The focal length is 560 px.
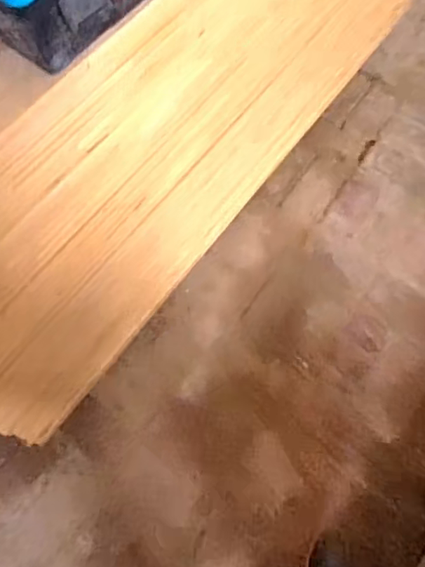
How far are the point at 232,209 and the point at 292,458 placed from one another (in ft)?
2.214

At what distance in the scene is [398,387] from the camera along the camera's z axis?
5.127 feet

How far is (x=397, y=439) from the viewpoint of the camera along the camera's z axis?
4.953 feet

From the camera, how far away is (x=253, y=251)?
5.657 feet

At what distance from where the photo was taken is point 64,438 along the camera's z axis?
1.590 metres

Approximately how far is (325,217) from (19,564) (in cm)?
122.9

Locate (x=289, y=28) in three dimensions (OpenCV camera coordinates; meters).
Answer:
(0.176, -0.584, 1.206)

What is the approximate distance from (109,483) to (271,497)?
0.410m

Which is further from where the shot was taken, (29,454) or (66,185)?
(29,454)

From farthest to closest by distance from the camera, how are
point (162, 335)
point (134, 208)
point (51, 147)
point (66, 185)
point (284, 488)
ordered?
point (162, 335) > point (284, 488) > point (134, 208) > point (66, 185) > point (51, 147)

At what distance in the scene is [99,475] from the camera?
1555 mm

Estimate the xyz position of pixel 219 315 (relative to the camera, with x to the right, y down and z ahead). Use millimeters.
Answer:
(21, 83, 1687)

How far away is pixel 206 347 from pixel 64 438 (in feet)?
1.451

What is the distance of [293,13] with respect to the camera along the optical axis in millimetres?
1171

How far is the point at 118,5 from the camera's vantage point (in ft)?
2.311

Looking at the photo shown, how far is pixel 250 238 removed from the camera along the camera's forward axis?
173.9cm

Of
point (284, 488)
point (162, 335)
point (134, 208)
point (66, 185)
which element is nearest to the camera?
point (66, 185)

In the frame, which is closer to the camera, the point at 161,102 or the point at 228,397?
the point at 161,102

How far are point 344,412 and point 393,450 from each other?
5.76 inches

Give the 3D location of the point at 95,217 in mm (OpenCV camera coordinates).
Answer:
(-209, -123, 1005)

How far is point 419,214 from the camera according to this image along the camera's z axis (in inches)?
68.21

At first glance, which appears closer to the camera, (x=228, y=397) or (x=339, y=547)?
(x=339, y=547)

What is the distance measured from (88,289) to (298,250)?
0.756m
